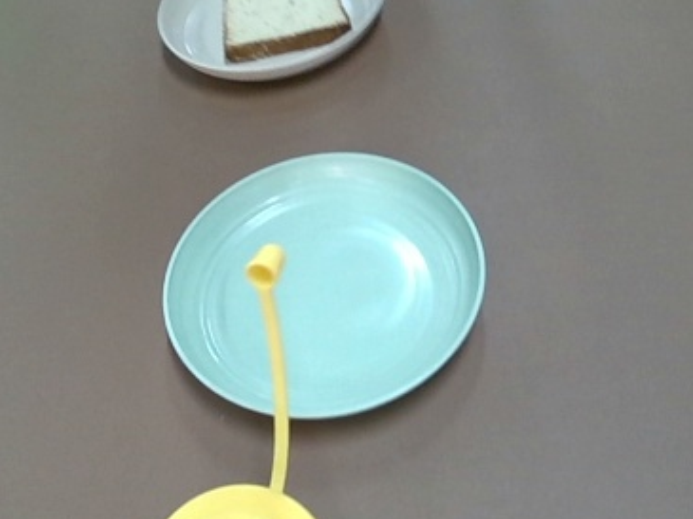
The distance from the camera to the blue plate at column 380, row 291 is 46 centimetres.
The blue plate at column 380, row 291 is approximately 20 centimetres in width.
